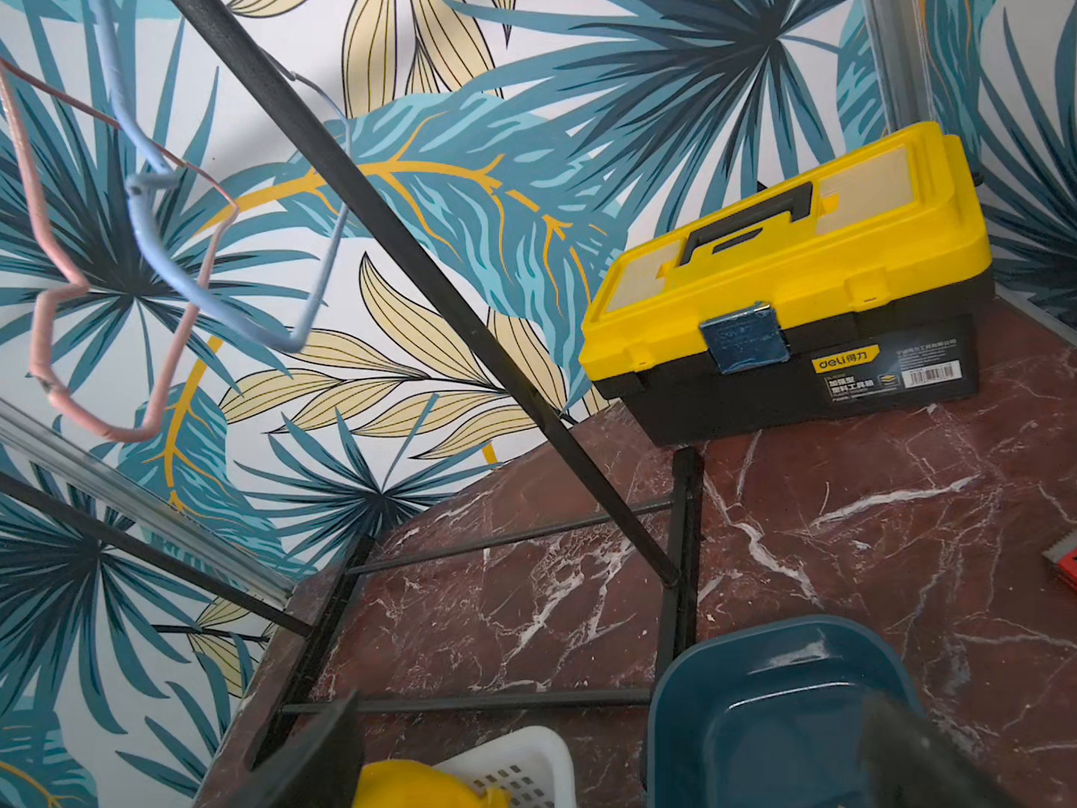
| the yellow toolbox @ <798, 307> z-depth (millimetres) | 410 |
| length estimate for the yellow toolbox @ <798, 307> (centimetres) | 34.3 |
